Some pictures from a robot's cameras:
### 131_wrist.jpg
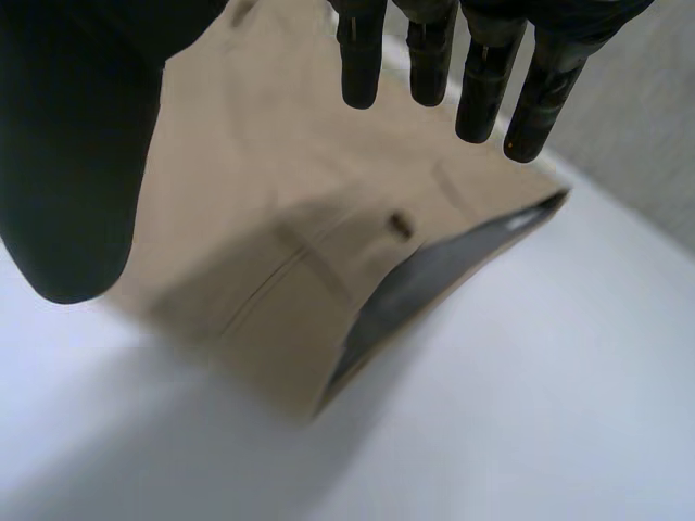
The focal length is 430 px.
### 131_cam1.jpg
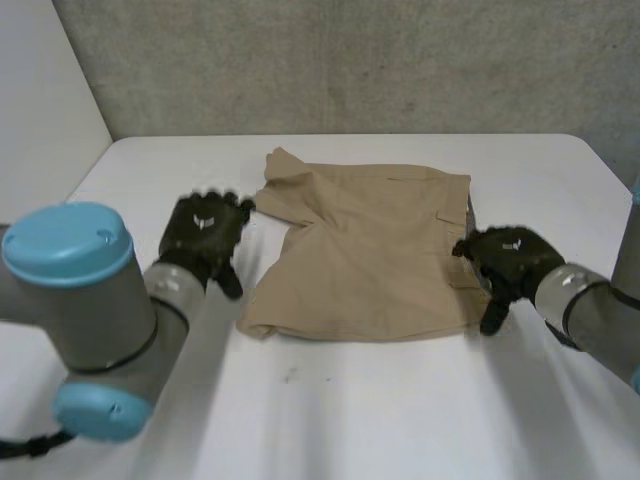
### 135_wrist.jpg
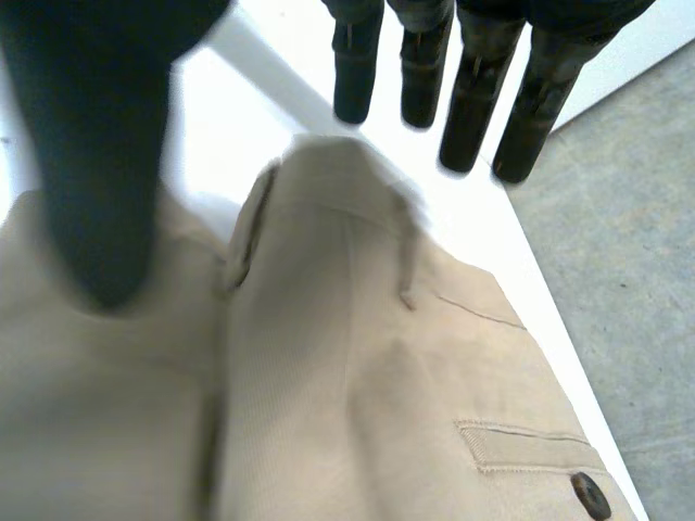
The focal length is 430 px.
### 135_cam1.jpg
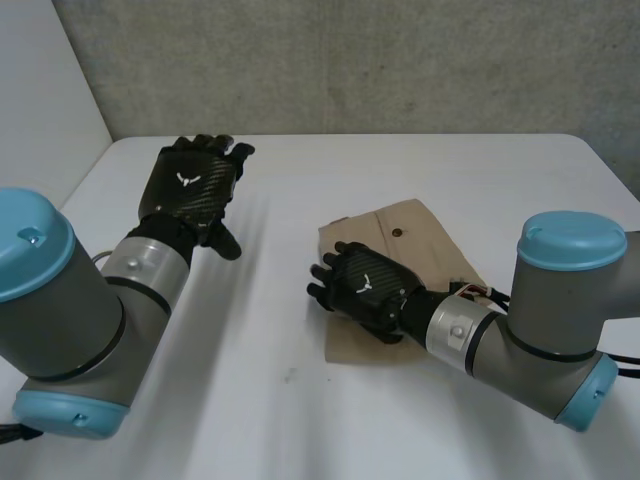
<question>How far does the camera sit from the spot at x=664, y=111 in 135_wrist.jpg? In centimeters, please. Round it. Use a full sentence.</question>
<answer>The scene depth at the spot at x=664, y=111 in 135_wrist.jpg is 71 centimeters.</answer>
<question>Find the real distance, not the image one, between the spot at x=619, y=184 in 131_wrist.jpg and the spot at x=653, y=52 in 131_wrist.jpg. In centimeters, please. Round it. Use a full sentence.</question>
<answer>The straight-line distance between the spot at x=619, y=184 in 131_wrist.jpg and the spot at x=653, y=52 in 131_wrist.jpg is 16 centimeters.</answer>
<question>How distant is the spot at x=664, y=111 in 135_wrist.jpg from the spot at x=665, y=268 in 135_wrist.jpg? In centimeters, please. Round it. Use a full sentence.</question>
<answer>As the crow flies, the spot at x=665, y=268 in 135_wrist.jpg to the spot at x=664, y=111 in 135_wrist.jpg is 29 centimeters.</answer>
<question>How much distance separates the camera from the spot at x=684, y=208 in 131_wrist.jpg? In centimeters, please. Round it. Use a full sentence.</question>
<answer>The range from the camera to the spot at x=684, y=208 in 131_wrist.jpg is 55 centimeters.</answer>
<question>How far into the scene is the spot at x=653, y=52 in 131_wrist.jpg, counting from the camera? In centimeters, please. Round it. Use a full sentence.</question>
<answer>Along the camera's viewing axis, the spot at x=653, y=52 in 131_wrist.jpg is 51 centimeters out.</answer>
